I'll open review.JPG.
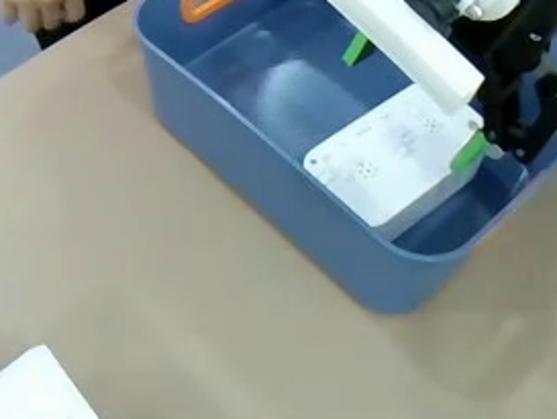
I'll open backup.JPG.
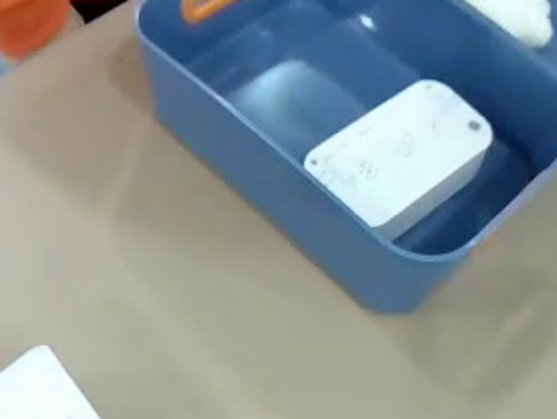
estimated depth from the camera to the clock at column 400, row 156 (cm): 49
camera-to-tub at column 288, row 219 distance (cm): 49
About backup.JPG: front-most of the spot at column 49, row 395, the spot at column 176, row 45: spot at column 49, row 395
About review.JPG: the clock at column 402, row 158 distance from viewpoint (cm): 49
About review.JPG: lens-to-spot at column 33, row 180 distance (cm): 52
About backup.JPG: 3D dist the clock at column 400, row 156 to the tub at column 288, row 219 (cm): 9
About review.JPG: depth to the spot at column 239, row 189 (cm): 52
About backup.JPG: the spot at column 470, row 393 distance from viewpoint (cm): 47
